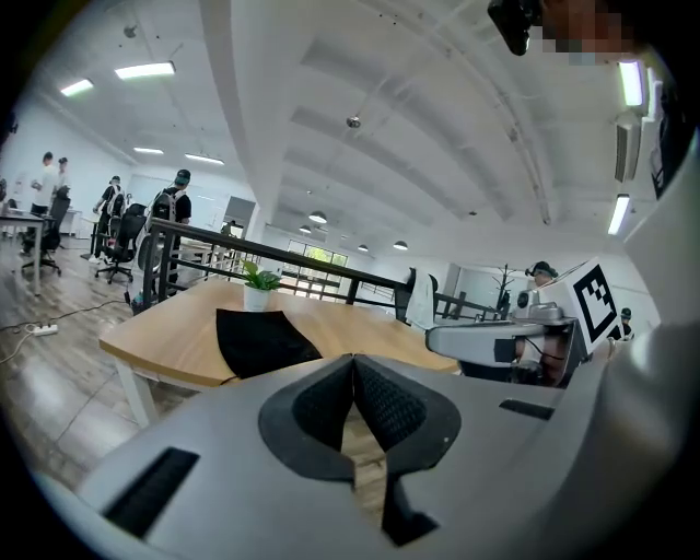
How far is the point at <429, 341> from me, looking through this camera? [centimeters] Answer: It's about 14.0 centimeters away.
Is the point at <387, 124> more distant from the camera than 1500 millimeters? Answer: yes
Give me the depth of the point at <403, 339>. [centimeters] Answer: I'd say 74.7 centimeters.
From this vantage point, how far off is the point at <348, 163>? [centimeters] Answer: 354.8 centimeters, roughly.
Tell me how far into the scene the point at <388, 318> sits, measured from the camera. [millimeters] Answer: The depth is 1095 millimeters.
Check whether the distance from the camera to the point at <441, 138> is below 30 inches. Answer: no
